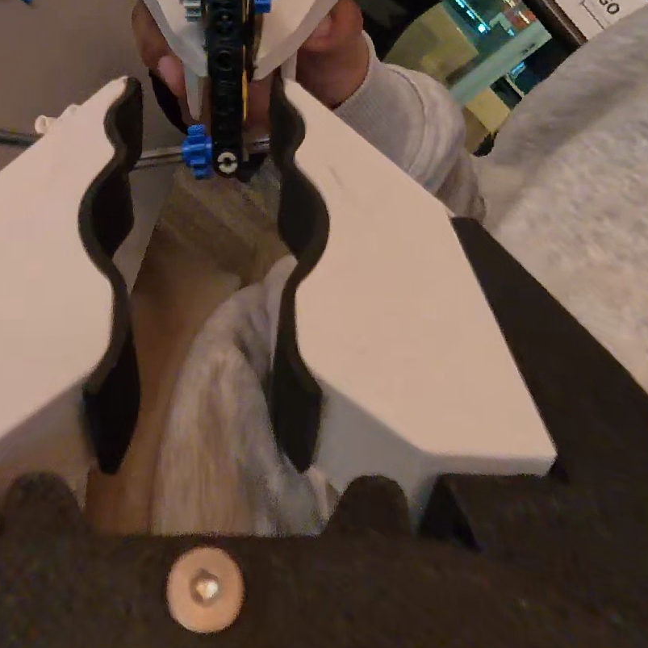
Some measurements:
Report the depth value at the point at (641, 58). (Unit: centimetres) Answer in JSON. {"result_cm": 29.1}
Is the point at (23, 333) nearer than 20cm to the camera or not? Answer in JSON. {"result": true}
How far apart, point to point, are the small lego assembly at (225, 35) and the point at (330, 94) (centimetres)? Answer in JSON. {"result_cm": 16.7}
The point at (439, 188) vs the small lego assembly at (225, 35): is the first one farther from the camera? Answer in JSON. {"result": true}
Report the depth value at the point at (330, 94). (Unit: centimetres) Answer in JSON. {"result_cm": 29.1}
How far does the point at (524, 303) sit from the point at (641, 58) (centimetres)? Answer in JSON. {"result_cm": 26.2}
